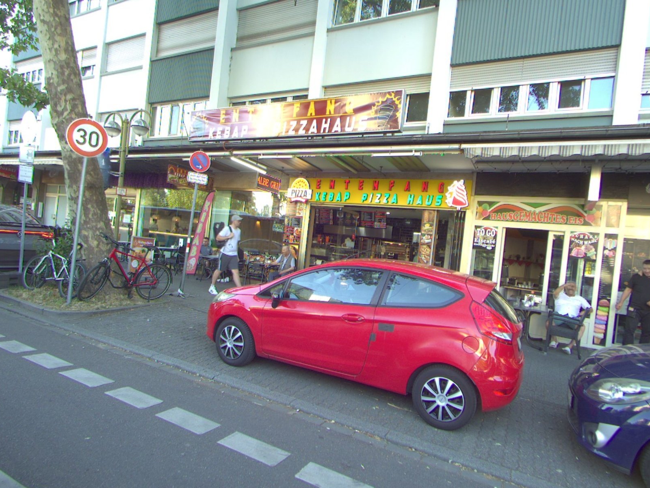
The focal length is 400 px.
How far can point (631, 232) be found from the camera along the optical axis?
8.41 meters

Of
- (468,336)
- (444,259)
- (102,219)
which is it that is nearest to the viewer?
(468,336)

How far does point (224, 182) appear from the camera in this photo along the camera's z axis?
508 inches

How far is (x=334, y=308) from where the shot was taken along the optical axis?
4.28m

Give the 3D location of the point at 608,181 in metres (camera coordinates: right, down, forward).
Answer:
(5.59, -1.19, 8.07)

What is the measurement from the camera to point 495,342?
3.65 m

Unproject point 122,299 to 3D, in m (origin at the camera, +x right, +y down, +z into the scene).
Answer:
(-3.73, 0.99, 7.30)

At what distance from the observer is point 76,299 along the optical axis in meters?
6.77

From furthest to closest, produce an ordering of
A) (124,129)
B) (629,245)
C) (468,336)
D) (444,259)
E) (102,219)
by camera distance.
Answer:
(444,259) → (124,129) → (629,245) → (102,219) → (468,336)

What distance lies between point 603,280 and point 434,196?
147 inches

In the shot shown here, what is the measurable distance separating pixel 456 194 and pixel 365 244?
7.43 m

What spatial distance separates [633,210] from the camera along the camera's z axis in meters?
8.41

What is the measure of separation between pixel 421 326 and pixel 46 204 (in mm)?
20201

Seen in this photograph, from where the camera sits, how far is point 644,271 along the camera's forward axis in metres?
7.46

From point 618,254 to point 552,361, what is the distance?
285 cm

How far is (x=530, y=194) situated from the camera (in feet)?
28.5

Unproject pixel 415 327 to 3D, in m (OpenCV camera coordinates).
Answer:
(0.87, 0.77, 3.87)

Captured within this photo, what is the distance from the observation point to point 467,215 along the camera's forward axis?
363 inches

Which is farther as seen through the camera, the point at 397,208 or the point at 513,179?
the point at 397,208

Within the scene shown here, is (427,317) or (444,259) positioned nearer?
(427,317)

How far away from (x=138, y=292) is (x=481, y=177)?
24.8ft

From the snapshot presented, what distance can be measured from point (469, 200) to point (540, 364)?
3961 millimetres

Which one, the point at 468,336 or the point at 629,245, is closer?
the point at 468,336
